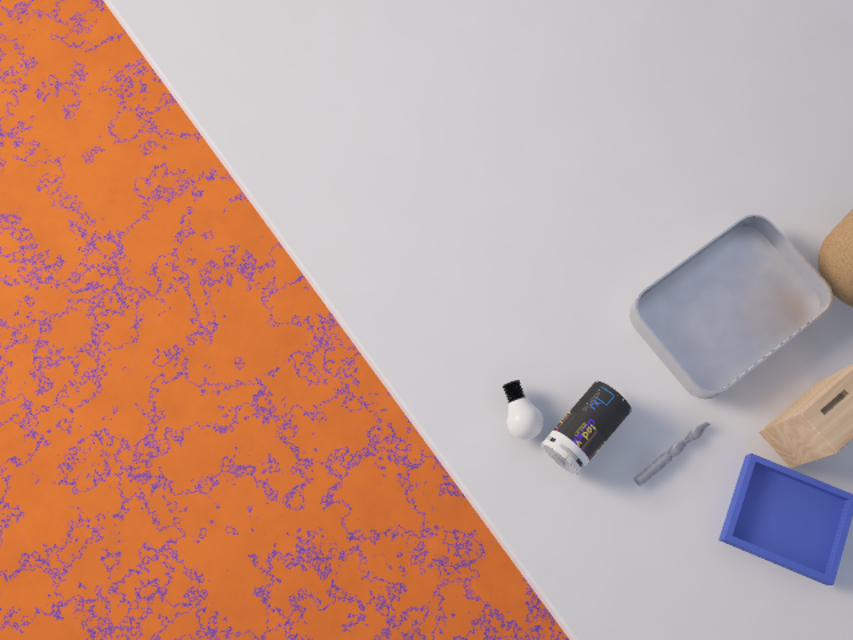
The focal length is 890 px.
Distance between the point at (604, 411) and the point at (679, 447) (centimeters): 6.7
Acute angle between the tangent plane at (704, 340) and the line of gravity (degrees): 90
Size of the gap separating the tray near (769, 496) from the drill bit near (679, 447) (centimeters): 3.3
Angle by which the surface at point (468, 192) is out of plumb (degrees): 90
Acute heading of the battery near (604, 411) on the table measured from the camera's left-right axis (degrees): 48
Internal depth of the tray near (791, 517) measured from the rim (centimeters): 0.8
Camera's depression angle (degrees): 73
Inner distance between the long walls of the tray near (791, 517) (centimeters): 5.6
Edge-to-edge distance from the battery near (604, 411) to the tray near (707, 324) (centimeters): 4.8
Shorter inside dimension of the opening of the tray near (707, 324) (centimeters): 9.0
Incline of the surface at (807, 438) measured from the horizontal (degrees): 90
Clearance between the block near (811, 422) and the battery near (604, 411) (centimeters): 9.7
